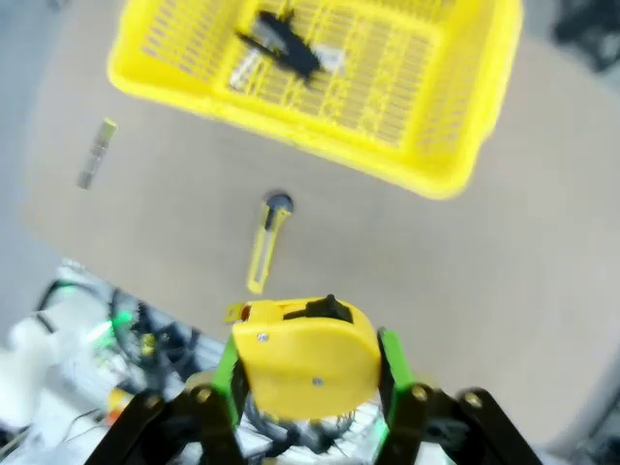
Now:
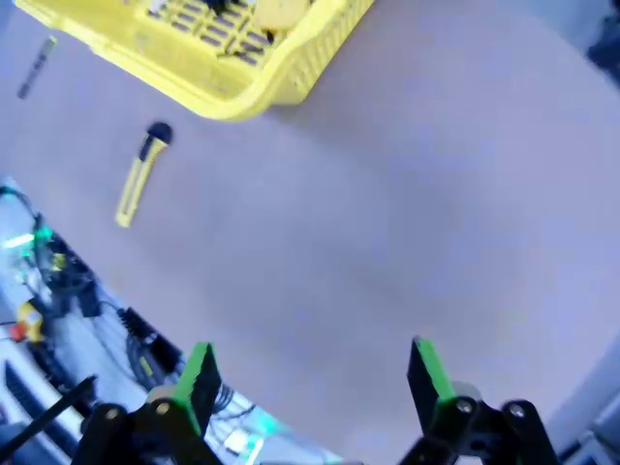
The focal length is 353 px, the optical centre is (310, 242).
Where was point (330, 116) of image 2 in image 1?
hidden
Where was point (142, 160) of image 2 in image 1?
[267, 229]
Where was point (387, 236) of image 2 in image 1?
[488, 248]
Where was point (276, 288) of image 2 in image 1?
[412, 309]
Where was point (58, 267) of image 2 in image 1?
[150, 346]
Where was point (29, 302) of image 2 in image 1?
[118, 387]
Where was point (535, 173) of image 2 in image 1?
[574, 175]
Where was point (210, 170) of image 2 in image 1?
[338, 227]
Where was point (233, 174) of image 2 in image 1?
[361, 226]
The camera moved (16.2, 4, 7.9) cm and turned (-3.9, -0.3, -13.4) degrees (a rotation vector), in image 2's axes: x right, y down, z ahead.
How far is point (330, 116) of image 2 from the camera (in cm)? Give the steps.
In image 1: hidden, so can't triangulate
Depth by eye ≈ 34.9 cm
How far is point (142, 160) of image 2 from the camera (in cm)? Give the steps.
In image 1: (267, 229)
Lens distortion: too large to triangulate
Depth by eye ≈ 39.0 cm
